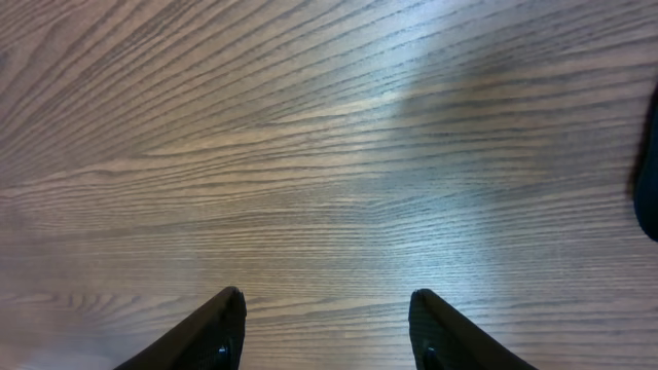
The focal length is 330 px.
how much deeper in the frame is the spot at (334, 310) than the spot at (578, 316)
Give it in cm.
7.5
Would you say the spot at (517, 93) lies more than 10 cm from where the camera is?
Yes
How much distance separates the camera from the spot at (96, 222)? Give it in cm.
36.8
So how far away from us is the spot at (538, 112) in this picture? Give it in cm.
18.6
What distance separates the spot at (503, 187) from the camera? Give it in cm.
20.9
depth from camera for the spot at (389, 175)
Give it in cm.
23.1
